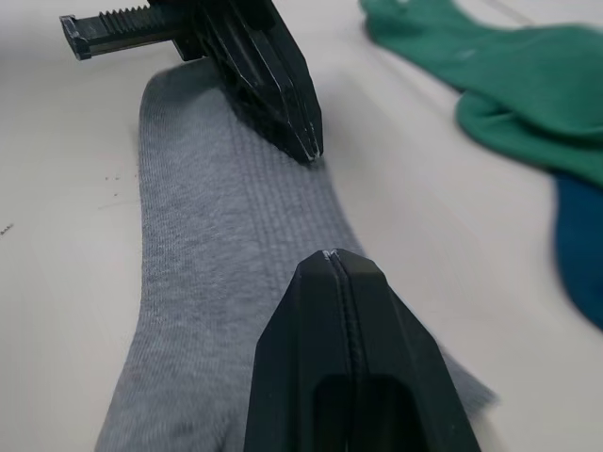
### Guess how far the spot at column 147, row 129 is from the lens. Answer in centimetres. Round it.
around 17cm

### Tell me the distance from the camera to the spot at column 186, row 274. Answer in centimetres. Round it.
around 11cm

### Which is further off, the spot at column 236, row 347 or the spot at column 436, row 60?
the spot at column 436, row 60

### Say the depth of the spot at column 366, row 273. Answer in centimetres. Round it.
around 7cm

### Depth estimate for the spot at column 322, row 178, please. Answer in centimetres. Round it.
around 15cm

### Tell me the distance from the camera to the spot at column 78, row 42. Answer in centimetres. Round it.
around 14cm

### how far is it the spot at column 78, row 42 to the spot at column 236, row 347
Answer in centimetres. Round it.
around 13cm

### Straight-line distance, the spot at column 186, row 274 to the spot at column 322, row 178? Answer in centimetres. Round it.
around 7cm

